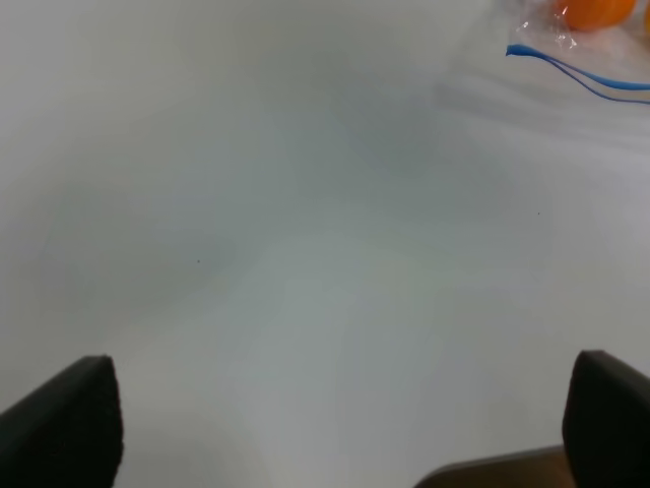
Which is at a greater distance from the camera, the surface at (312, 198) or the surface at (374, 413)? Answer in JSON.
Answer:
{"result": "surface at (312, 198)"}
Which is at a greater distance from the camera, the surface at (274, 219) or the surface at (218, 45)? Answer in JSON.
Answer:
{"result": "surface at (218, 45)"}
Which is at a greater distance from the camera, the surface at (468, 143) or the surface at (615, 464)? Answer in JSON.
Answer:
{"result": "surface at (468, 143)"}
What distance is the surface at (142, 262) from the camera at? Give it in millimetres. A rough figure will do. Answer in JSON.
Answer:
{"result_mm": 469}
